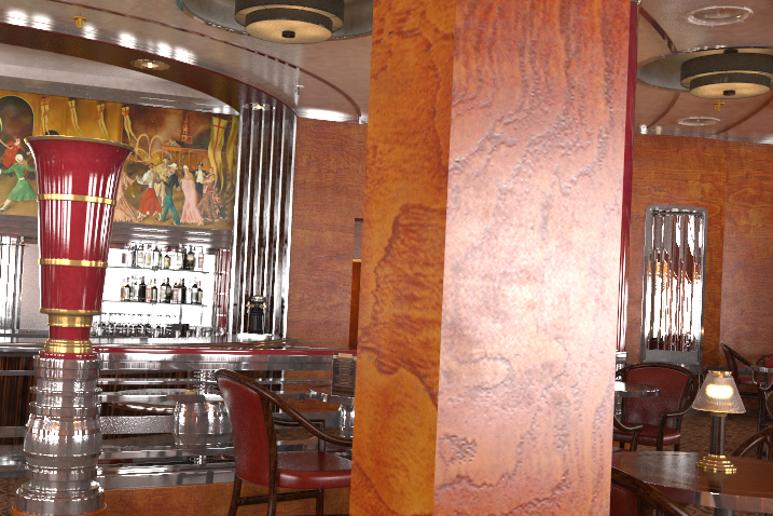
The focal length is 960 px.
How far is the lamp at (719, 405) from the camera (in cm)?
248.3
